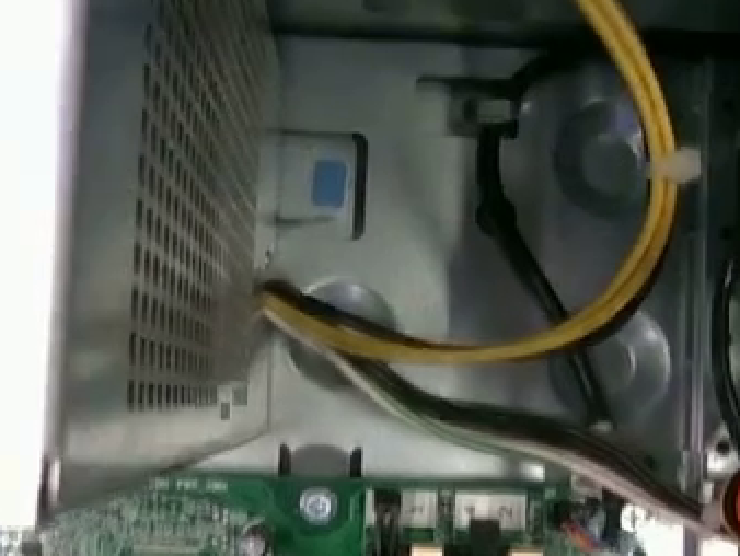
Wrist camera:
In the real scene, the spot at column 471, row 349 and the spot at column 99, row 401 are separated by 10.9 cm, point to point.
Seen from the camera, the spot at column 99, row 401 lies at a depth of 6.9 cm.
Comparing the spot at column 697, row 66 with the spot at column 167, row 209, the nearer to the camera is the spot at column 167, row 209.
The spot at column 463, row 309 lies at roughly 21.4 cm from the camera.
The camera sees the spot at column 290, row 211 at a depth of 21.6 cm.
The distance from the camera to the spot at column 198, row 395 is 11.4 cm.
